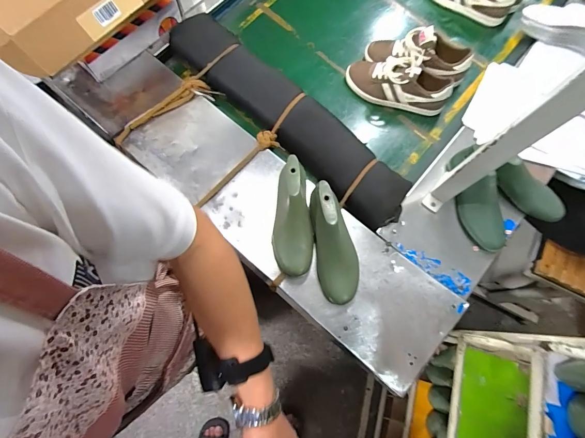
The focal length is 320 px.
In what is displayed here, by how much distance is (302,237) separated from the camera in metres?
0.64

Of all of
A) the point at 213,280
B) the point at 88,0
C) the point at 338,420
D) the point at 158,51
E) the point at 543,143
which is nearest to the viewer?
the point at 213,280

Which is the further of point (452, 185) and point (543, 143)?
point (543, 143)

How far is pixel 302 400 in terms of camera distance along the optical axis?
4.128ft

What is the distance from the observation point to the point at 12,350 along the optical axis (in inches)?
7.33

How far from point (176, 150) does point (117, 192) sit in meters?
0.59

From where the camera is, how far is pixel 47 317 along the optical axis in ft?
0.67

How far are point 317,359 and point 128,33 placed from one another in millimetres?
1255

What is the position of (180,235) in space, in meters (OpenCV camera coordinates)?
(-0.110, 0.016, 0.310)

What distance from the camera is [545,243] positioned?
3.033 feet

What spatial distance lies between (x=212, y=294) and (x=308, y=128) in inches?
20.96

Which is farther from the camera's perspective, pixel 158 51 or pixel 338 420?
pixel 338 420

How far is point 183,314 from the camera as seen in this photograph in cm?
48.9

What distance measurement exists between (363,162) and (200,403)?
1.12 meters

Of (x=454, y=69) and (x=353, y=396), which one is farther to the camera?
(x=353, y=396)

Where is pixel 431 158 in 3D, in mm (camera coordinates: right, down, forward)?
(347, -151, 786)

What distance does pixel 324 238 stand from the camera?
2.126 ft

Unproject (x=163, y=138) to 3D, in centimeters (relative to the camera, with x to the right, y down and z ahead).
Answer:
(-32.3, -20.1, 78.8)

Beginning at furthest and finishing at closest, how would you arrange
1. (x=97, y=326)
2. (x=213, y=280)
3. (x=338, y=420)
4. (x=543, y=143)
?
(x=338, y=420) → (x=543, y=143) → (x=213, y=280) → (x=97, y=326)

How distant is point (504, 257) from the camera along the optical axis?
3.916 ft

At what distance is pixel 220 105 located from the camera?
0.85m

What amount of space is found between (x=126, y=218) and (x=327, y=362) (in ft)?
3.98

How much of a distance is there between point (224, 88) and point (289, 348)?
3.297 ft
